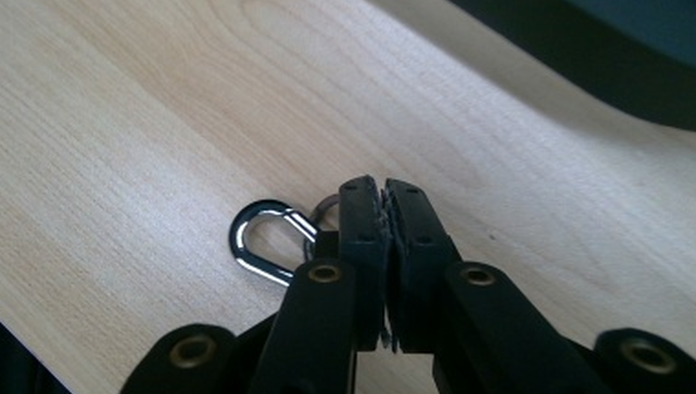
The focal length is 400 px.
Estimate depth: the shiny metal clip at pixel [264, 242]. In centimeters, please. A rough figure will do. 13 cm
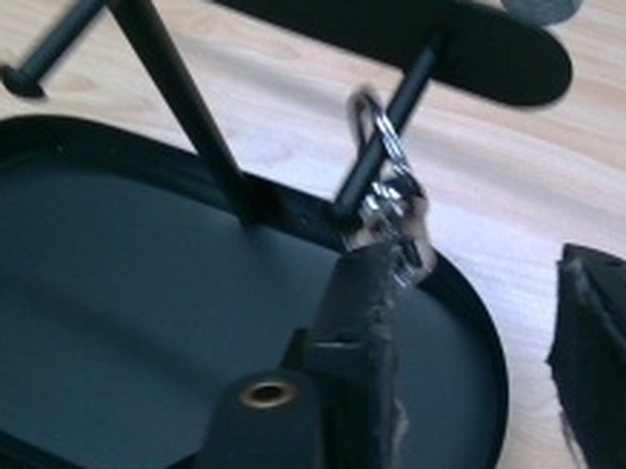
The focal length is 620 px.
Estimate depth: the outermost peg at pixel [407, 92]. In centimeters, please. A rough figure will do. 11 cm
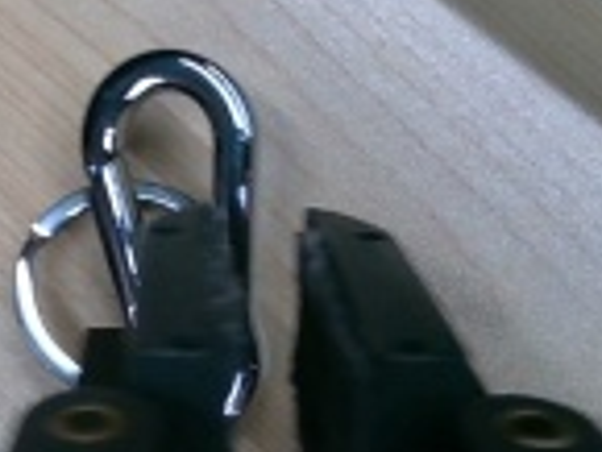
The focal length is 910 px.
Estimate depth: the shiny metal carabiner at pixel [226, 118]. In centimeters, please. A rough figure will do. 12 cm
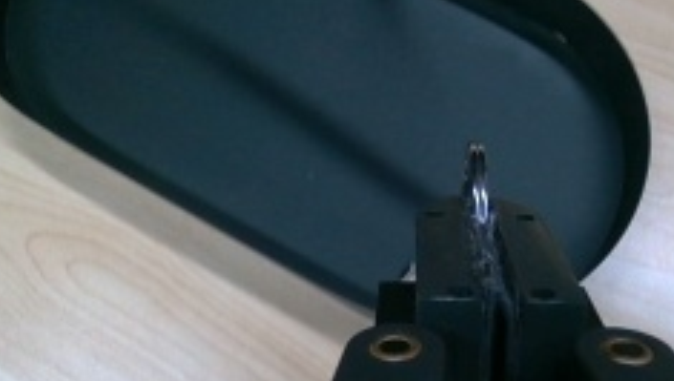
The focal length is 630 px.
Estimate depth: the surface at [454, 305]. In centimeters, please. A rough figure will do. 8 cm
